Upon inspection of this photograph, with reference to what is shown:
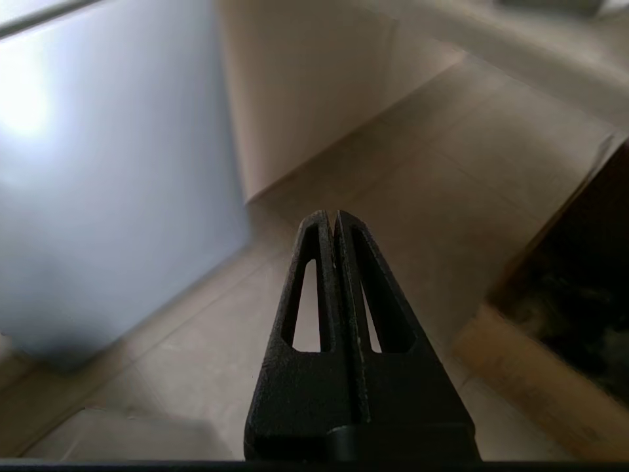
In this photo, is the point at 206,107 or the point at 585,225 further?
the point at 585,225

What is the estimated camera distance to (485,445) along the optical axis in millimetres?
944

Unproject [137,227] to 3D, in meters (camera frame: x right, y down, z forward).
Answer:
(-0.374, -0.018, 0.882)

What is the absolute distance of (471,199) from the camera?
1353 mm

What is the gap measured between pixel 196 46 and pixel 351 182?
75.4 cm

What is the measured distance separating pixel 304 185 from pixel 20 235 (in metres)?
0.84

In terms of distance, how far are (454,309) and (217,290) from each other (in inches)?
25.23

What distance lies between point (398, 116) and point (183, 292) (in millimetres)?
979

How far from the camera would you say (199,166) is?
2.961 ft

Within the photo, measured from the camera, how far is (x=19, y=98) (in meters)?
0.57

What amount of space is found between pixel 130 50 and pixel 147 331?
2.358 feet

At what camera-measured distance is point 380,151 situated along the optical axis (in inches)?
57.67

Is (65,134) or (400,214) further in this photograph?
(400,214)

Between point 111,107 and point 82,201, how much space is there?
184 mm

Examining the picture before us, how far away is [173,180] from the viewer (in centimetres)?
87.3

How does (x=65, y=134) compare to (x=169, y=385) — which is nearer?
(x=65, y=134)

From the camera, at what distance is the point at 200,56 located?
74.5cm

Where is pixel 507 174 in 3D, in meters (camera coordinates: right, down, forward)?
(0.627, -0.201, 1.410)

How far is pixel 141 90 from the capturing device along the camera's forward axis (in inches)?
27.60

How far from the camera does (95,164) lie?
721mm

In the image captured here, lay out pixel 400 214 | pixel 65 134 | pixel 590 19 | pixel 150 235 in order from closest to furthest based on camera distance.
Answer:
pixel 590 19, pixel 65 134, pixel 150 235, pixel 400 214

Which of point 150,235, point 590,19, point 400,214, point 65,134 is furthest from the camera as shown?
point 400,214

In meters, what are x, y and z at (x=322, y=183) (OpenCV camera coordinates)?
(0.022, -0.172, 1.384)
